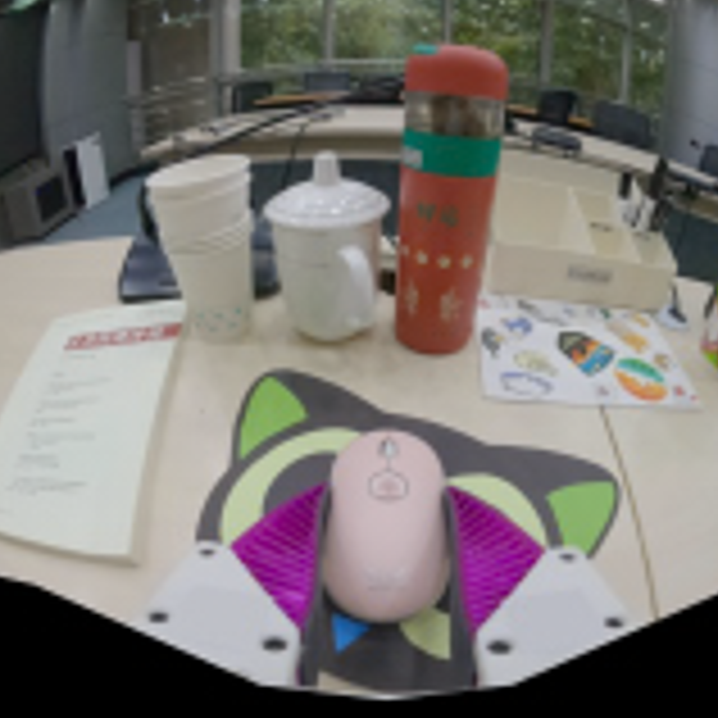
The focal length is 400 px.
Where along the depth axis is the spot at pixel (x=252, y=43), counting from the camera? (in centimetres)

351.5 cm

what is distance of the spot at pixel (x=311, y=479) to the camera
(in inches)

8.8 in

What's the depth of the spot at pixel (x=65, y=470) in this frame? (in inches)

8.1 in

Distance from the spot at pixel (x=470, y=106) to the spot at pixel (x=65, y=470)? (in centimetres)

34.5 cm

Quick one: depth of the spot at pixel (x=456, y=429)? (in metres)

0.251 m

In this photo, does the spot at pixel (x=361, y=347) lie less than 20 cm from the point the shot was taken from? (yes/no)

no

